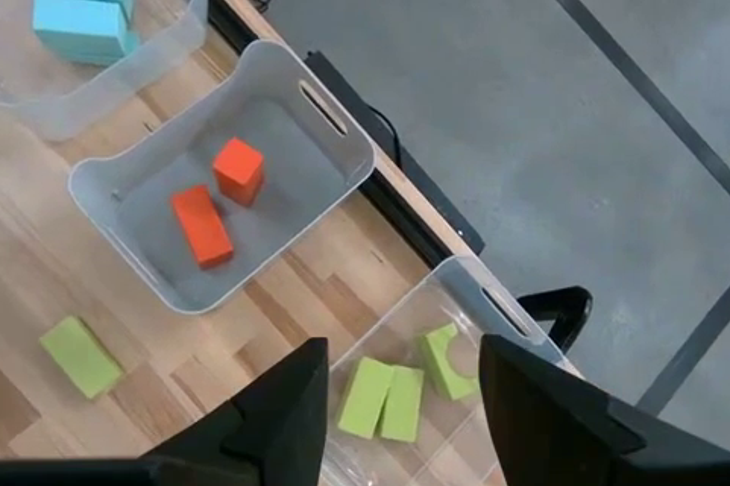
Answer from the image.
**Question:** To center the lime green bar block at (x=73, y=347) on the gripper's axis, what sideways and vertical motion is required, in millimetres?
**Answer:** 242mm to the left, 136mm down

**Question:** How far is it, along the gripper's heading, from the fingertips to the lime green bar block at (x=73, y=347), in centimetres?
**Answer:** 24.5cm

